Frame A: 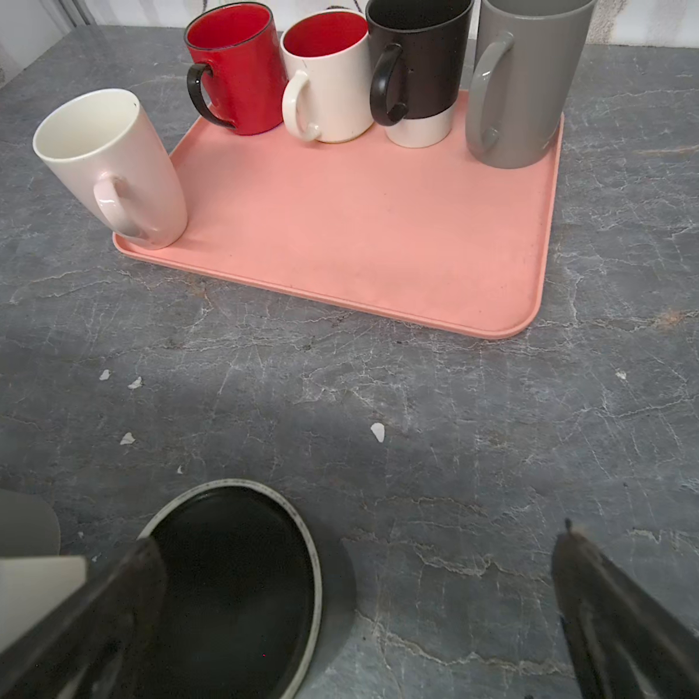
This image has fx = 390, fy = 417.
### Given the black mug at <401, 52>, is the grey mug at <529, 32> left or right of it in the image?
Right

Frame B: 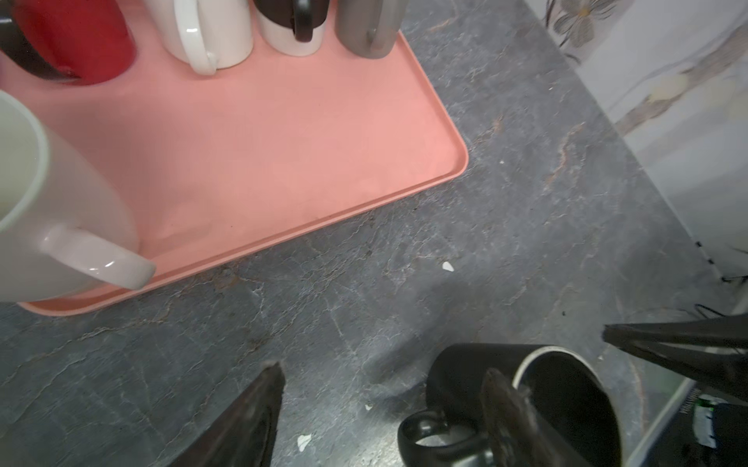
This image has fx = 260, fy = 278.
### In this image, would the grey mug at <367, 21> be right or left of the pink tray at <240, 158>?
Right

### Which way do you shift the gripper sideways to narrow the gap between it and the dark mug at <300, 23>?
Left

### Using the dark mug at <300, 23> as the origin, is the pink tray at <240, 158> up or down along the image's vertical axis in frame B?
Down

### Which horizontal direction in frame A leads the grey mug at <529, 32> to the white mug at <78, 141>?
Left

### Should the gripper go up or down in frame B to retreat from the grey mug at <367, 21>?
Down

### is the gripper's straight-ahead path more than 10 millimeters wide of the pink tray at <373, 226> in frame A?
Yes

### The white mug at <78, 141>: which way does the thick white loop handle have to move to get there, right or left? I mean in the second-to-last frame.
Left

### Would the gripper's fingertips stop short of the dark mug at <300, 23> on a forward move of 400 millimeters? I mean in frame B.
No

